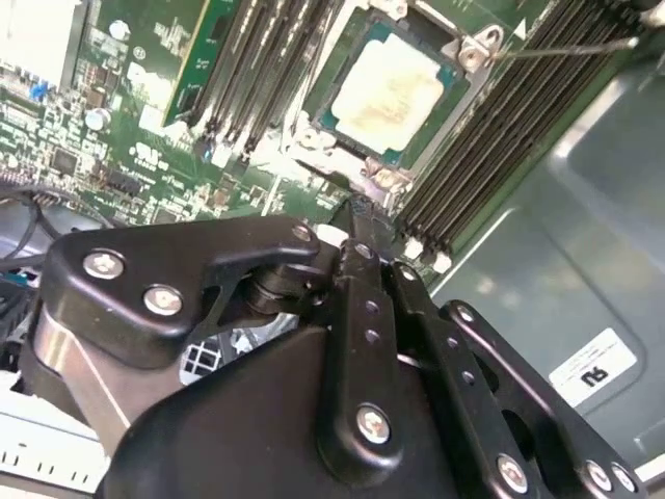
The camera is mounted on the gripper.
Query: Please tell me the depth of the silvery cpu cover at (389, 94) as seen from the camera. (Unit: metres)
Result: The depth is 0.19 m.
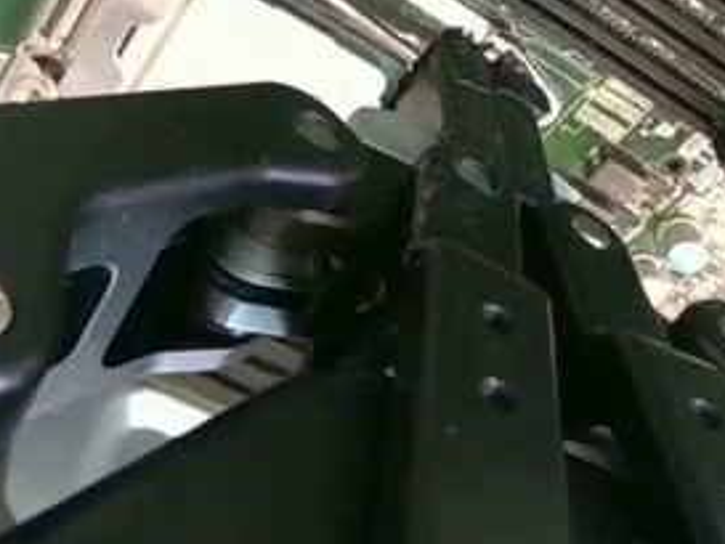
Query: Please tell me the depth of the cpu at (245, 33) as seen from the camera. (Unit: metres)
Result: The depth is 0.19 m.
